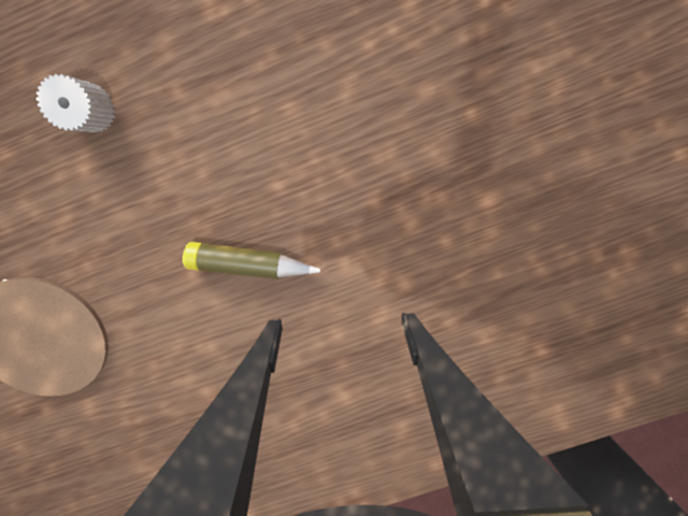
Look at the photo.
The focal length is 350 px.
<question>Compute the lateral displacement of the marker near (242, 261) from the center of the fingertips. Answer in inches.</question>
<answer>About 2.4 in left.</answer>
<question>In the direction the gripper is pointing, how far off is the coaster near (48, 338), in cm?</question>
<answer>7.7 cm.</answer>
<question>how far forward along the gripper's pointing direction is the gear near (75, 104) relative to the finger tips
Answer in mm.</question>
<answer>88 mm or so.</answer>
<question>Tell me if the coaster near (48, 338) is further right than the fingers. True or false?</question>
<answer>false</answer>
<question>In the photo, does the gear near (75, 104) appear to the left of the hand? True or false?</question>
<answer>true</answer>
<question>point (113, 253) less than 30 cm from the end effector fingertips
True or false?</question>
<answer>true</answer>
